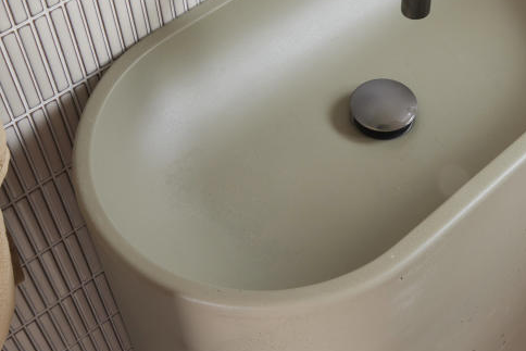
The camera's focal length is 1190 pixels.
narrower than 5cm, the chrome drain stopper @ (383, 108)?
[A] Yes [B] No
B
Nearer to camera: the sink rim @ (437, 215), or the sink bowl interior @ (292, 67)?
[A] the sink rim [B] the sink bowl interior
A
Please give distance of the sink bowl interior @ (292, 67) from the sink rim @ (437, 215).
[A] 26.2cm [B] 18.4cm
A
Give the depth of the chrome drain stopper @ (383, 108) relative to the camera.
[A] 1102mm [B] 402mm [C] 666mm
A
